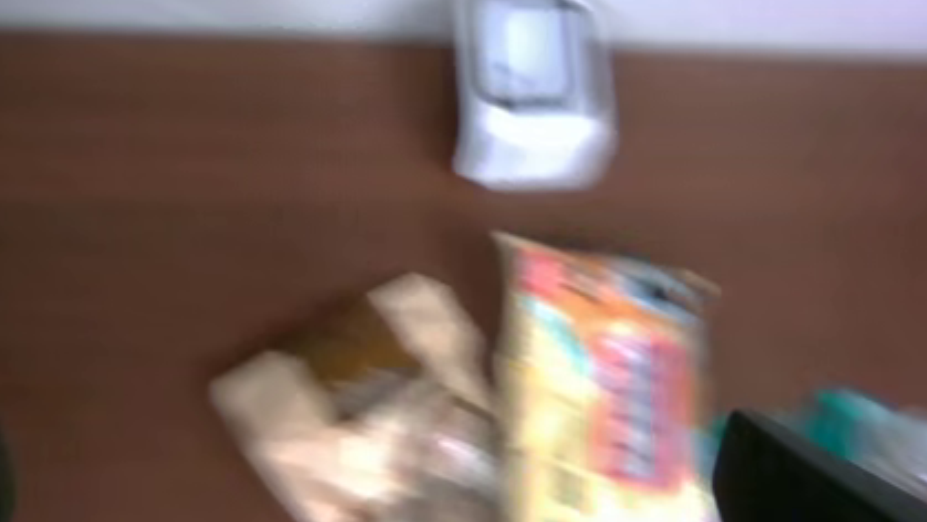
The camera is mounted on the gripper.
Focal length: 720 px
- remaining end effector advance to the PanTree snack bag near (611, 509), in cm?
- 20.8 centimetres
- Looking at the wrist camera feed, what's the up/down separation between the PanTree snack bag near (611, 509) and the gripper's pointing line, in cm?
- 25.4 centimetres down
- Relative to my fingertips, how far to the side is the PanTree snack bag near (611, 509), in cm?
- 13.4 centimetres right
